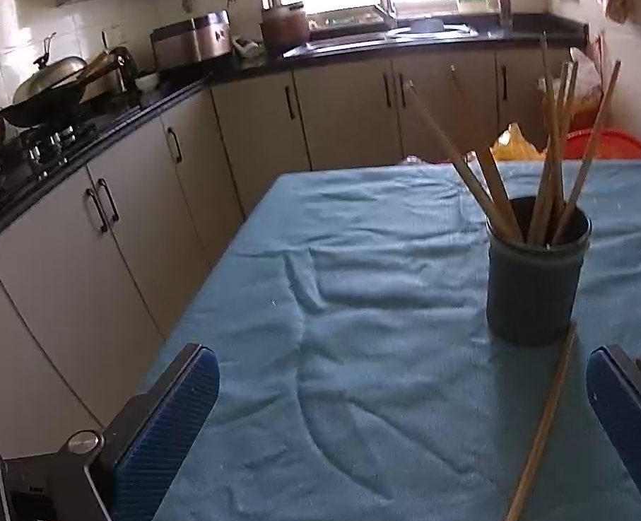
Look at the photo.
**How far is point x=360, y=519 from where the picture was taken in m?**
0.242

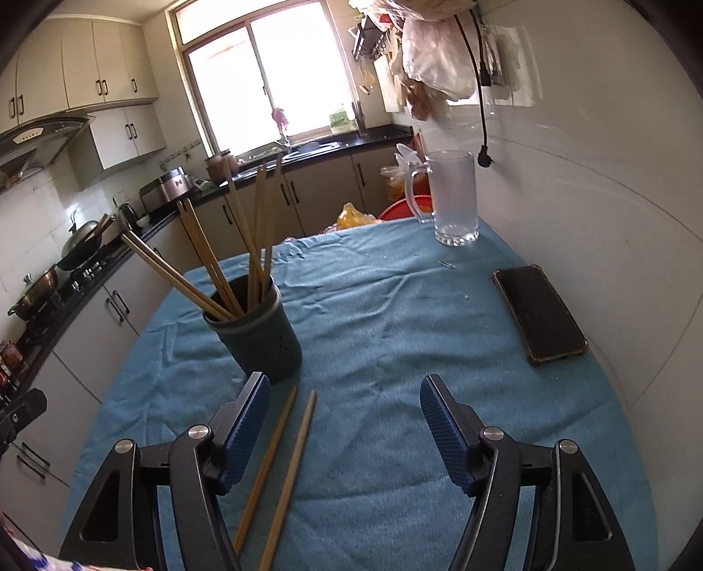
**How far is point x=166, y=136 from where the picture was taken in m?**
1.581

